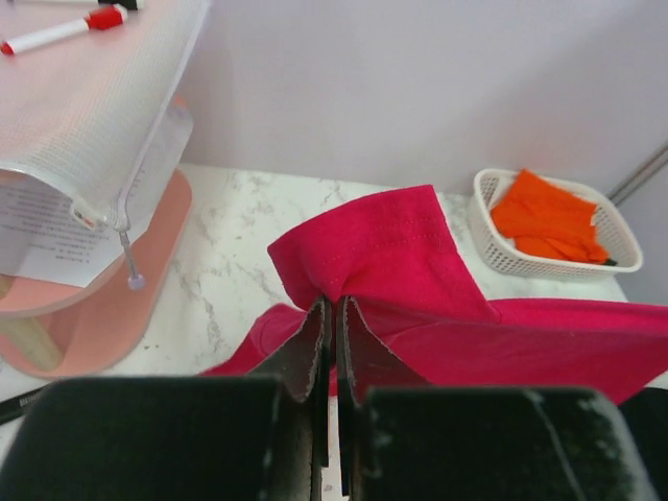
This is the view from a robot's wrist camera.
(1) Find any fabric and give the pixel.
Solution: 397,262
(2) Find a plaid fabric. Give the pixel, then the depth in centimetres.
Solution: not visible
